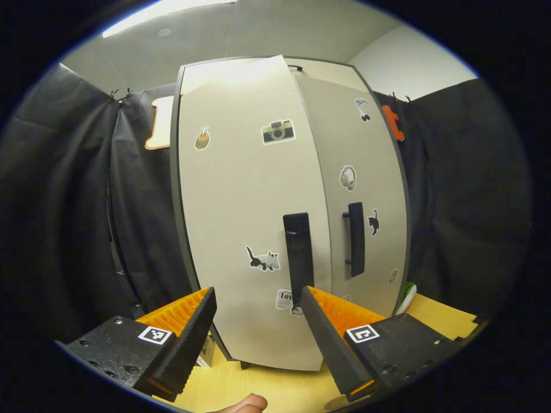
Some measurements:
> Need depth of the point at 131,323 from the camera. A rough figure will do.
5 centimetres
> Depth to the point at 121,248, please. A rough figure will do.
49 centimetres
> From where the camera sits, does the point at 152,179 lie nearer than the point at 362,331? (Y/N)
N
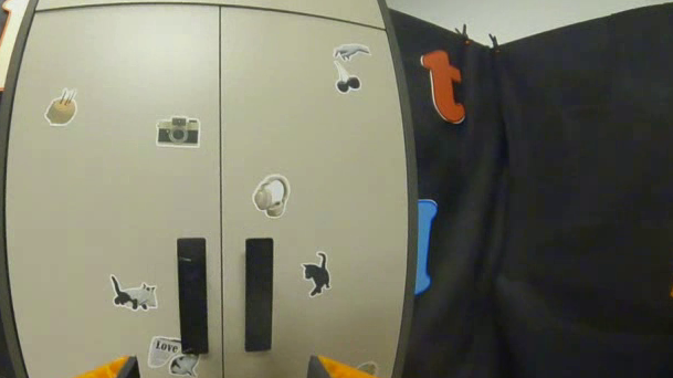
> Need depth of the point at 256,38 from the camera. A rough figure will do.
40 centimetres
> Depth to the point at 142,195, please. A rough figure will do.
33 centimetres
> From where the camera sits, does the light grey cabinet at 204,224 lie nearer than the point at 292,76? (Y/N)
Y
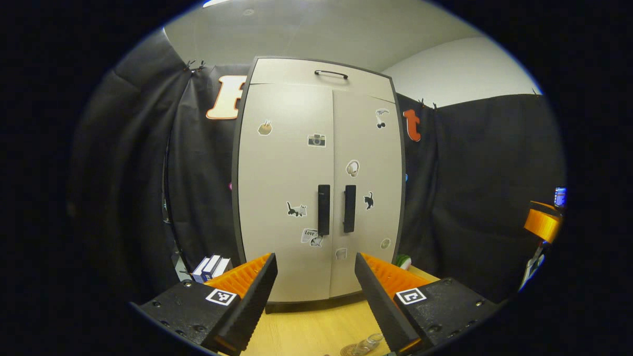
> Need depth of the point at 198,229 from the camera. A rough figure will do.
60 centimetres
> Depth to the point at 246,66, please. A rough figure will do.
64 centimetres
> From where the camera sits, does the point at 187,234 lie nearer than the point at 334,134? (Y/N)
N
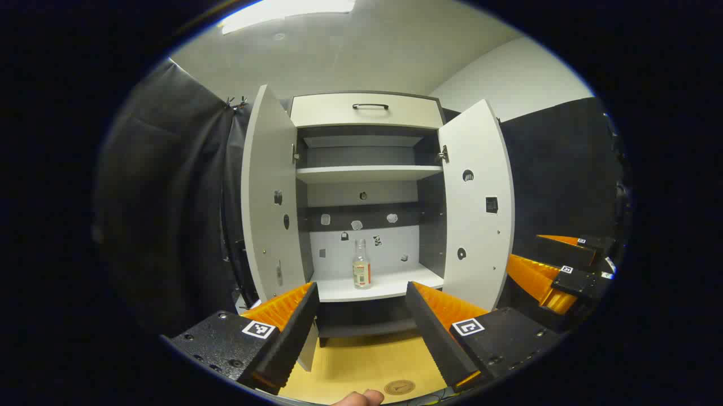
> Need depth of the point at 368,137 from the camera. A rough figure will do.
66 centimetres
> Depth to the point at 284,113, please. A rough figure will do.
36 centimetres
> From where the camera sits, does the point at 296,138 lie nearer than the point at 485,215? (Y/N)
N
